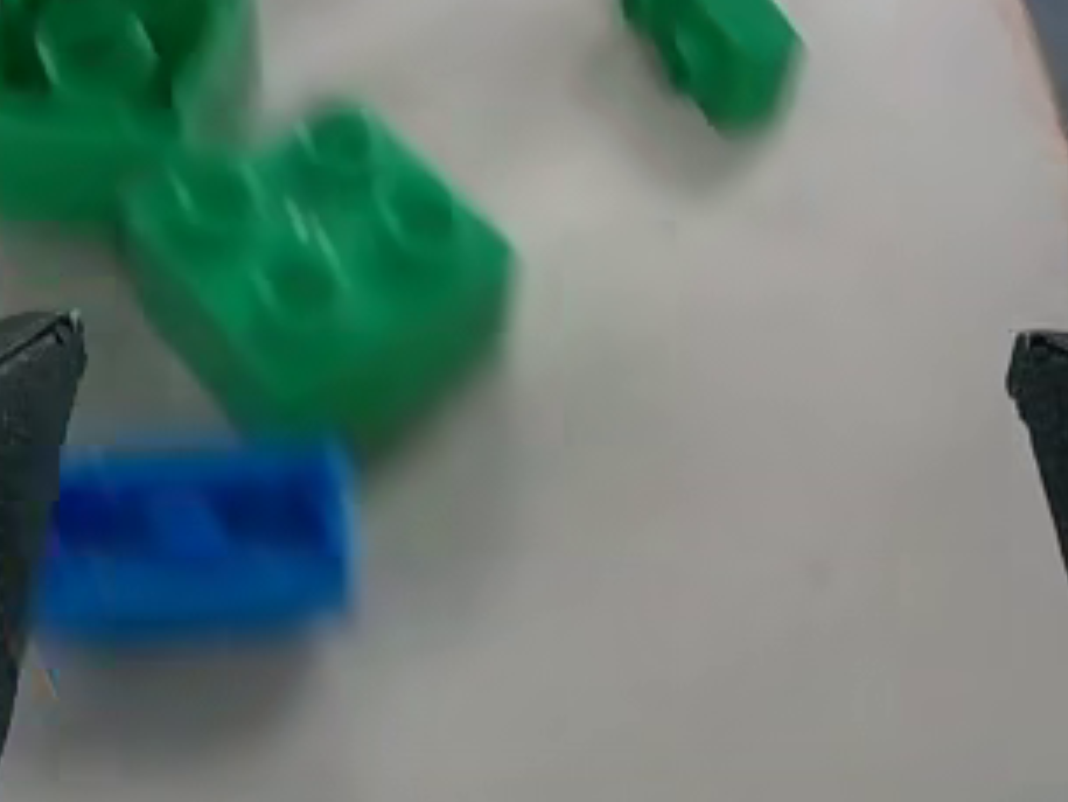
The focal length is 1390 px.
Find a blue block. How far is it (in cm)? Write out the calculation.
Location: (197, 537)
Opposite edges: (189, 444), (199, 637)
Apparent size = sqrt((199 - 189)**2 + (637 - 444)**2) = 193 px
Physical size ~ 1.9 cm
Depth = focal length * physical size / apparent size = 1390 * 1.9 / 193 = 13.7 cm
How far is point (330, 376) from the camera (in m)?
0.14
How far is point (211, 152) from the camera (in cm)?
16.1
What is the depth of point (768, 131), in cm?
18.5
